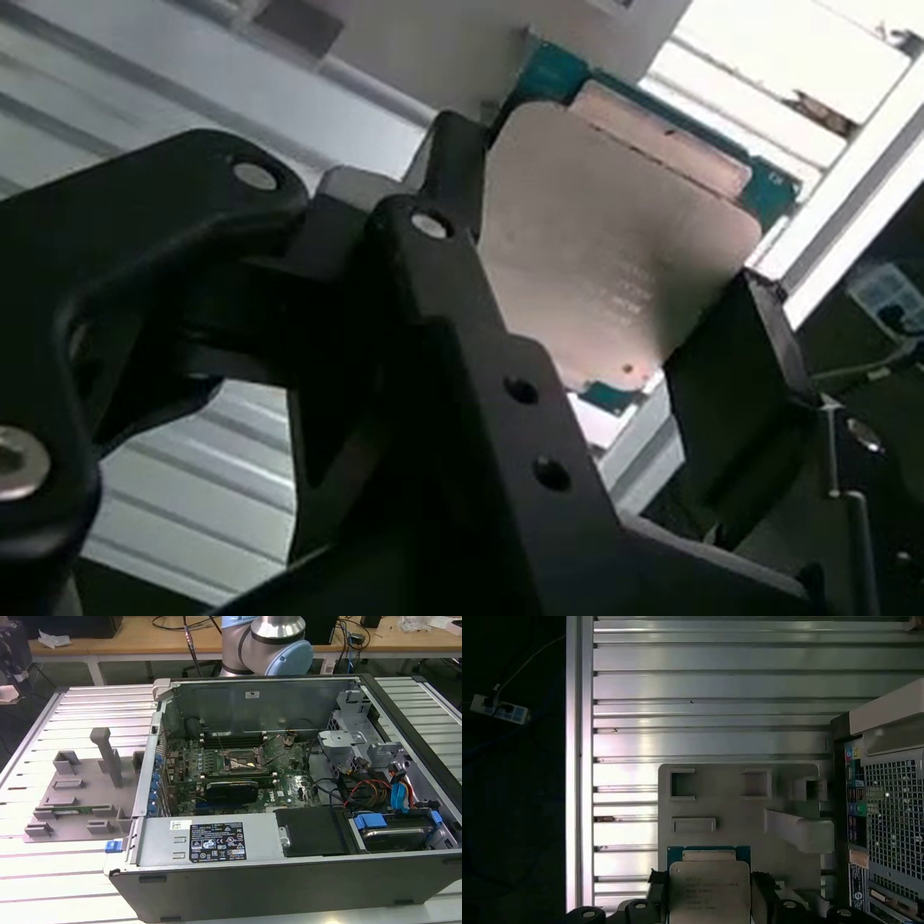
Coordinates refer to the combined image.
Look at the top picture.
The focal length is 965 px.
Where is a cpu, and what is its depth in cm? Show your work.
Pixel: (624, 251)
Opposite edges: (490, 139), (705, 311)
Size in pixels = sqrt((705 - 490)^2 + (311 - 139)^2) = 275 px
Physical size: about 4.4 cm
Distance from the camera = focal length * physical size / size in pixels = 965 * 4.4 / 275 = 15.4 cm
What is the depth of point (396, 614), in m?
0.07
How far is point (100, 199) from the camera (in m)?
0.09
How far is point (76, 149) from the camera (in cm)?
40.4
